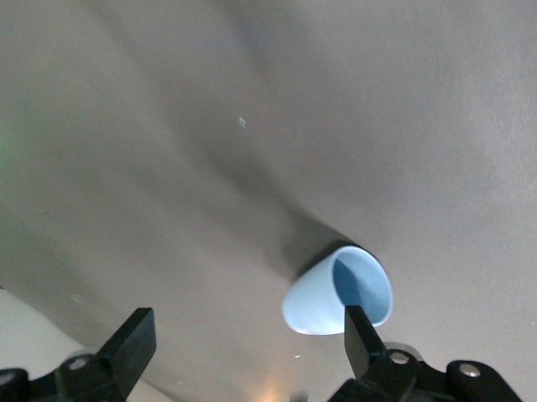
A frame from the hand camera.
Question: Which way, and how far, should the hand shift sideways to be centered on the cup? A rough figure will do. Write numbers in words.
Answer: Nine centimetres right

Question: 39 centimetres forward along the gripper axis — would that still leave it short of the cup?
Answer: No

